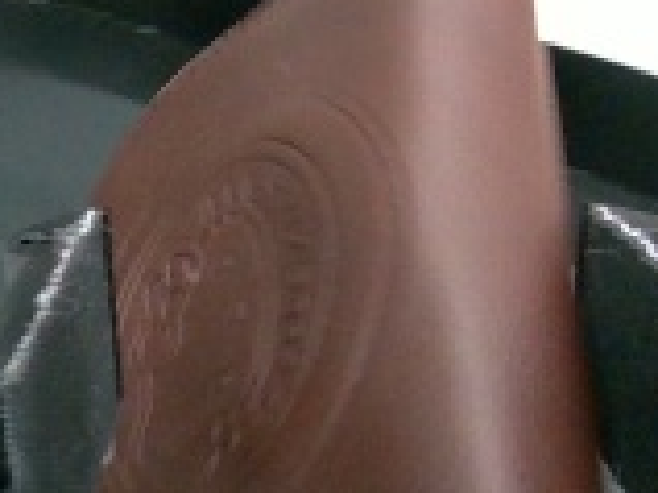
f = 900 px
Report the depth value at the spot at pixel column 552, row 258.
10.0 centimetres from the camera.
How much more remote from the camera is the spot at pixel column 43, row 151 than the spot at pixel column 610, row 296?
I'd say 10.4 centimetres.
In terms of distance from the camera, by what margin does the spot at pixel column 614, row 31 exceed the spot at pixel column 585, row 316?
The spot at pixel column 614, row 31 is 12.8 centimetres farther back.
How far from the camera would you say the spot at pixel column 308, row 490 is?
8.9 centimetres or so.
the depth at the spot at pixel column 655, row 333?
Depth: 8.6 centimetres.
Give the 3D distance separating the spot at pixel column 308, row 490 and the spot at pixel column 43, row 151.
Around 13.4 centimetres.
